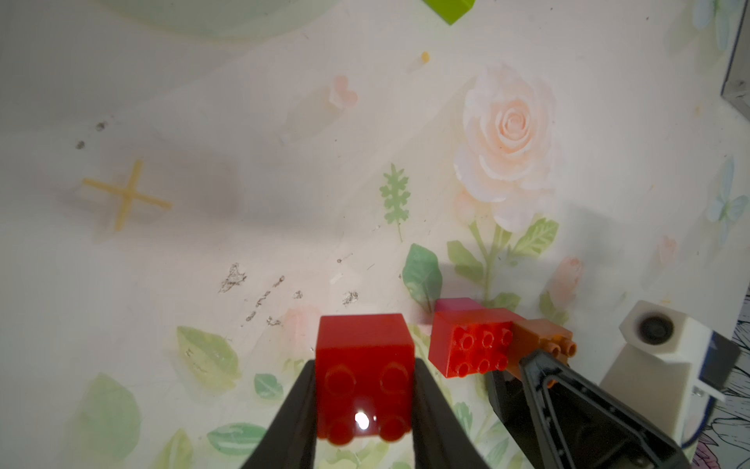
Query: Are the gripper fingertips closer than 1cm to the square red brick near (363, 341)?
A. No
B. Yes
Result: A.
